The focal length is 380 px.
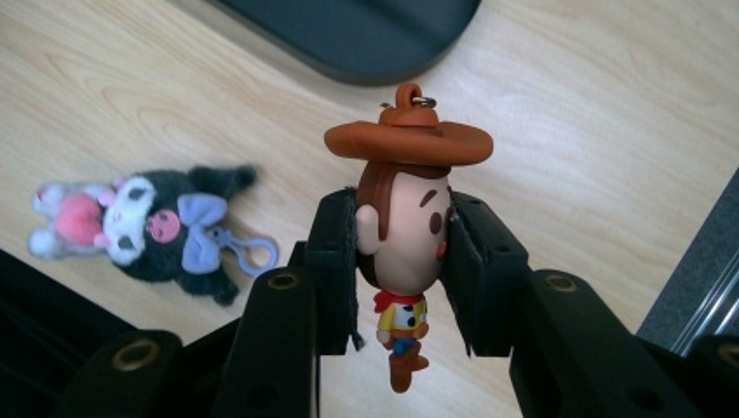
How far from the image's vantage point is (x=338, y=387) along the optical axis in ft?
0.92

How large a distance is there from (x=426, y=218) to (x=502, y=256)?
2.2 centimetres

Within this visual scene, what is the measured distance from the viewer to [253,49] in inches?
10.76

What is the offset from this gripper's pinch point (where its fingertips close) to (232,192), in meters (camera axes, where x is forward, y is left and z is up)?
(0.146, 0.102, 0.018)

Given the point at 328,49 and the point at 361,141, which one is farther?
the point at 328,49

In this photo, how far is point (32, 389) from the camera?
284 mm

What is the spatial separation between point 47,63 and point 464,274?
0.34 m

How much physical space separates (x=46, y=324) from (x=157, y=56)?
21.7 centimetres

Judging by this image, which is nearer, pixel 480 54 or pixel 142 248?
pixel 142 248

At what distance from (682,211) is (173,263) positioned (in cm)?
35.9

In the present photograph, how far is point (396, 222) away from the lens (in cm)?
9.0

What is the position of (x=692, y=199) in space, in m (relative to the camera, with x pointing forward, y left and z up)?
(0.280, -0.241, 0.007)

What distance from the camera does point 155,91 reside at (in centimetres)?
27.4

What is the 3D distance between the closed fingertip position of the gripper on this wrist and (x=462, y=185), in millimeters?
177

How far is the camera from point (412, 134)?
0.278 ft

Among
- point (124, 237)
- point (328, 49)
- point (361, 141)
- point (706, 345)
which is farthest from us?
point (328, 49)

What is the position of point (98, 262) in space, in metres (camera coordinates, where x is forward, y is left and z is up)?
(0.276, 0.198, -0.039)

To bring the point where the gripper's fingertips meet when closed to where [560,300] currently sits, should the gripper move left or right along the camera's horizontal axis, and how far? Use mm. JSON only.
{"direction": "right", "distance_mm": 25}

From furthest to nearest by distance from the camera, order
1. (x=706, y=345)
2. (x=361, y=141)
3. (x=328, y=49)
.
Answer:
(x=328, y=49)
(x=361, y=141)
(x=706, y=345)

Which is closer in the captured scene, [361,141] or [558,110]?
[361,141]

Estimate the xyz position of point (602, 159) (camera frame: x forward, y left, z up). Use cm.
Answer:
(27.8, -17.2, 3.6)

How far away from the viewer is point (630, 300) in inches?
11.07

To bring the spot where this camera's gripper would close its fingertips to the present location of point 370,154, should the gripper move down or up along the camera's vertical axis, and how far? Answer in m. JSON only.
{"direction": "up", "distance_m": 0.019}

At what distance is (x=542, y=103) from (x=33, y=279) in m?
0.40

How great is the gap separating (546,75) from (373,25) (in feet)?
0.43

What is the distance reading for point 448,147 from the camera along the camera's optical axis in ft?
0.28

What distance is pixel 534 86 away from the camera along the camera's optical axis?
0.905 feet
